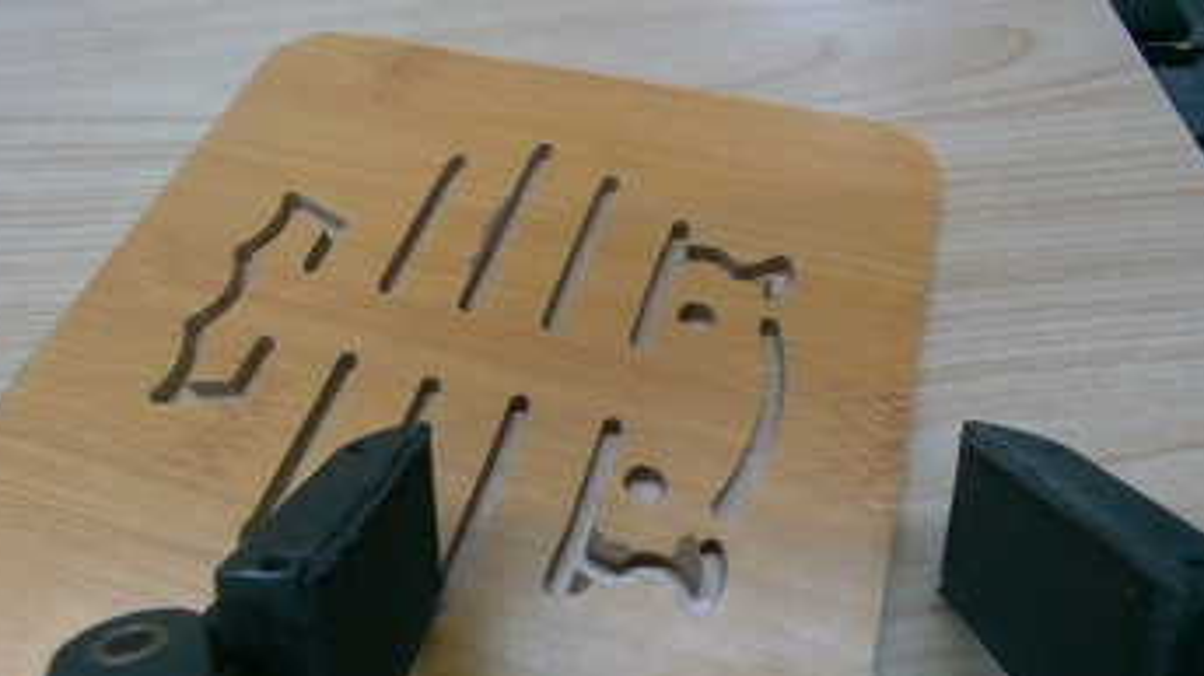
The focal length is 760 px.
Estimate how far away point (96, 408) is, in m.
0.12
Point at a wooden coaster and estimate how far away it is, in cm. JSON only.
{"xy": [586, 267], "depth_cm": 13.4}
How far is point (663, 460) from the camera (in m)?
0.12
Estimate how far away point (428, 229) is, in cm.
14.2
